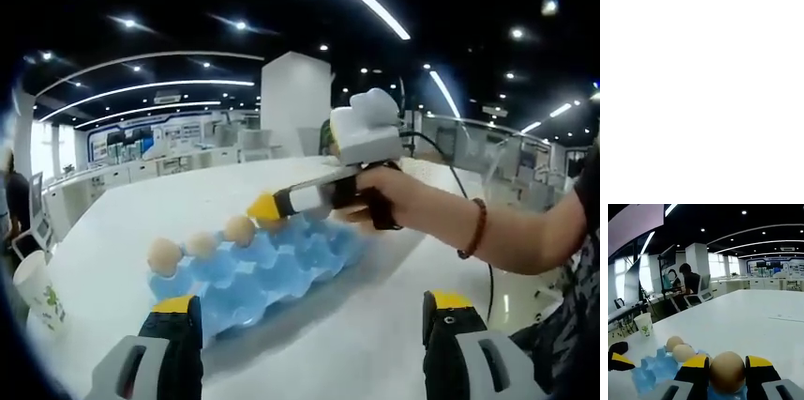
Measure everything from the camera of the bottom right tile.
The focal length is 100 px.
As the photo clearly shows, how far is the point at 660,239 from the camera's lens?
3212mm

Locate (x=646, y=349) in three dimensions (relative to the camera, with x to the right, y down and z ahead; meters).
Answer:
(-0.197, 0.140, 0.262)

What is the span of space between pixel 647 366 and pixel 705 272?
4571 millimetres

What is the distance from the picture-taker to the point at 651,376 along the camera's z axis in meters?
0.126

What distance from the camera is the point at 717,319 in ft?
1.280

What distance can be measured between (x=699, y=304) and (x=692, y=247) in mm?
4134

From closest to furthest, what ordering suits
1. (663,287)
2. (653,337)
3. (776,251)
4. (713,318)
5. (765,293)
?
(653,337)
(713,318)
(765,293)
(663,287)
(776,251)

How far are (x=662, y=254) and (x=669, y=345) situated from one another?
188.3 centimetres

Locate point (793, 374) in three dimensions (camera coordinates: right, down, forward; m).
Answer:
(0.137, 0.120, 0.089)

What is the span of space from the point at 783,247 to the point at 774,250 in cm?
63.0

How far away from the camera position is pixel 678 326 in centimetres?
39.6

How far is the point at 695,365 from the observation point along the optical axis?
0.079m

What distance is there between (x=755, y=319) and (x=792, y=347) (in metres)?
0.181

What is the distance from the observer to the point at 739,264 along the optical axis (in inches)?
227.42

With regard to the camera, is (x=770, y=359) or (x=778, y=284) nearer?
(x=770, y=359)

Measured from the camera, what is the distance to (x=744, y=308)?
1.476 feet

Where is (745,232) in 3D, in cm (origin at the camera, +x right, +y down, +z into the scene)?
(149.8, -303.1, 345.4)

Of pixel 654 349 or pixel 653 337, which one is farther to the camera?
pixel 653 337

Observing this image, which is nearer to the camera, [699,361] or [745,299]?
[699,361]

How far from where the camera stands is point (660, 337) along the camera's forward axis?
12.85 inches

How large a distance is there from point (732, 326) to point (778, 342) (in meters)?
0.156

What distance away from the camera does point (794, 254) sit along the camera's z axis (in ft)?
13.410

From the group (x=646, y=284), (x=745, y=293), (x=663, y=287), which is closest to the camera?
(x=745, y=293)
